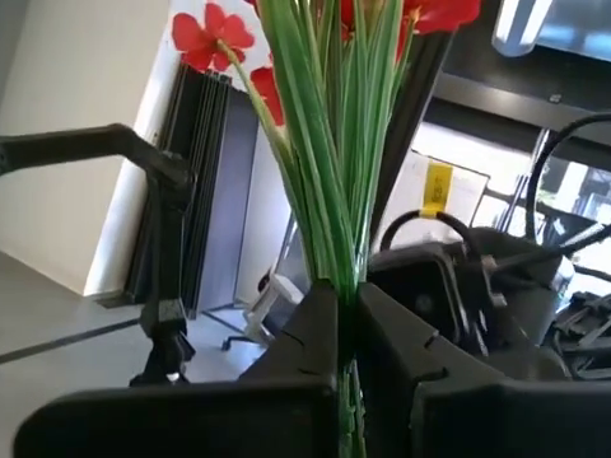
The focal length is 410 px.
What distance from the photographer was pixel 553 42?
2585 millimetres

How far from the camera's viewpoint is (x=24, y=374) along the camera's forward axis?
1973 millimetres

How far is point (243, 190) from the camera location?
340.8 cm

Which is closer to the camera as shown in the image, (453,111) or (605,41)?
(605,41)

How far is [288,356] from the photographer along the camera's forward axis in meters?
0.066

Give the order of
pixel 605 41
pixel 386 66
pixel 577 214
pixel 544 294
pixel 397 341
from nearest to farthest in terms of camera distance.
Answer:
1. pixel 397 341
2. pixel 386 66
3. pixel 544 294
4. pixel 605 41
5. pixel 577 214

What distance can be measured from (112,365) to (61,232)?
129.8cm

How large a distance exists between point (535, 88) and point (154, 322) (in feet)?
10.482

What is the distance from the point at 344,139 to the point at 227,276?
3.440m

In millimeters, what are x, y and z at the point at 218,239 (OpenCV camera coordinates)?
(-673, 85, 3238)

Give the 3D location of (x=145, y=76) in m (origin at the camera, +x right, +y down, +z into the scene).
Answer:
(-1.053, -1.003, 2.756)

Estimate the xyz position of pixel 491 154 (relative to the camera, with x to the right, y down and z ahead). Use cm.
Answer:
(143.4, -57.2, 313.4)

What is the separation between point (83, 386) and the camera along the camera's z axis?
203.4 cm

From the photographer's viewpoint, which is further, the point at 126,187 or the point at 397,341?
the point at 126,187

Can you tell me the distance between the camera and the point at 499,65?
9.891 feet

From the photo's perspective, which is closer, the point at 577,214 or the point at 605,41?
the point at 605,41

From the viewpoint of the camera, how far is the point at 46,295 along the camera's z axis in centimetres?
281.8

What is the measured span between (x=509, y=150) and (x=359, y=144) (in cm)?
340.9

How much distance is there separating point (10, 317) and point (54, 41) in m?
1.911

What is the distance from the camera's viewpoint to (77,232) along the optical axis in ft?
9.916

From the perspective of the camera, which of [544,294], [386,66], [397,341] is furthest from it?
[544,294]

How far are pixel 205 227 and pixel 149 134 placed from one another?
2.483ft

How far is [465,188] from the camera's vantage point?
10.159 feet
